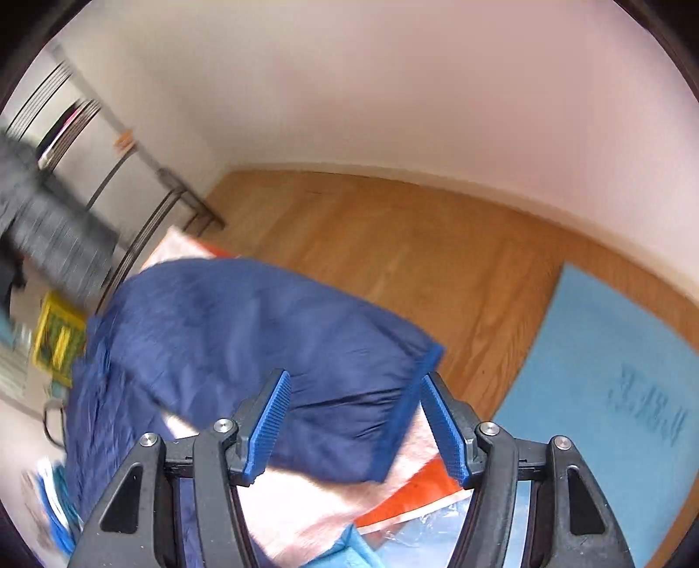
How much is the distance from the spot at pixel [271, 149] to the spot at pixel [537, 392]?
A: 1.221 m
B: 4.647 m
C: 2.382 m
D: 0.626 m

A

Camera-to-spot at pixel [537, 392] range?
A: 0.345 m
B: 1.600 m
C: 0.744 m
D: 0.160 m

A

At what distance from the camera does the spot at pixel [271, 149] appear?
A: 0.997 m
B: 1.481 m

A

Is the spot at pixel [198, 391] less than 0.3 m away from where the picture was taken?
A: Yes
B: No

A

